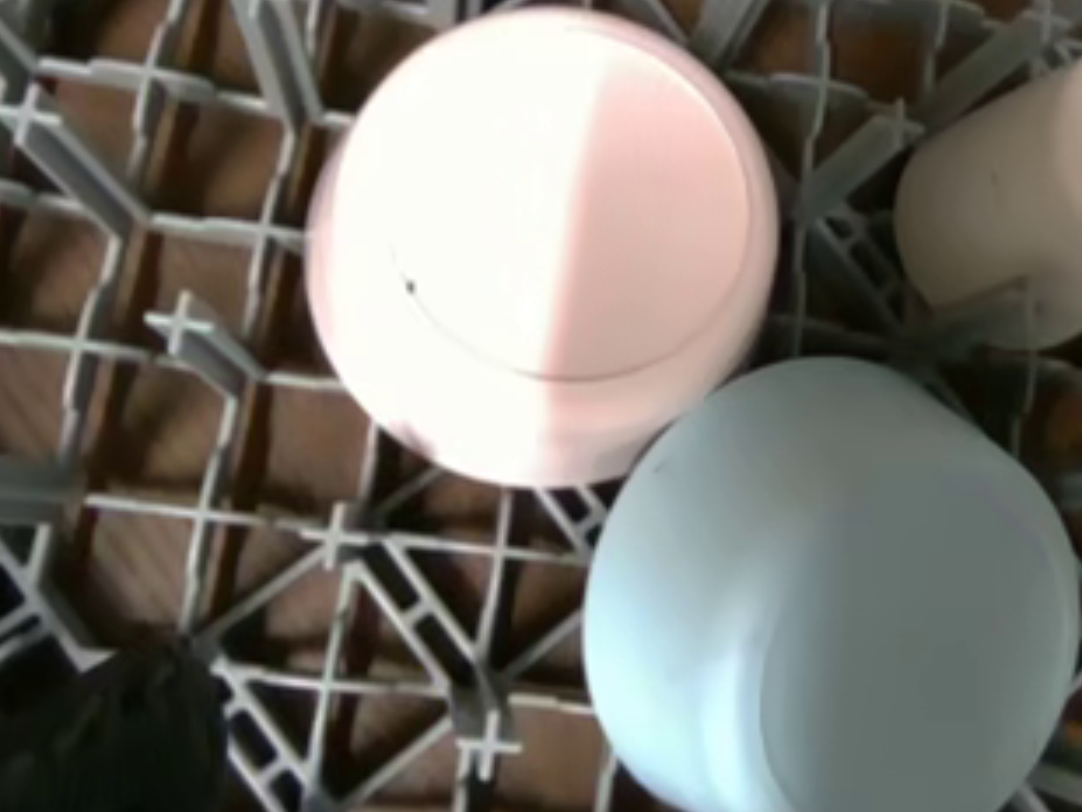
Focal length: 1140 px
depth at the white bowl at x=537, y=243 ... 25 centimetres
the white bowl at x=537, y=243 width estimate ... 11 centimetres
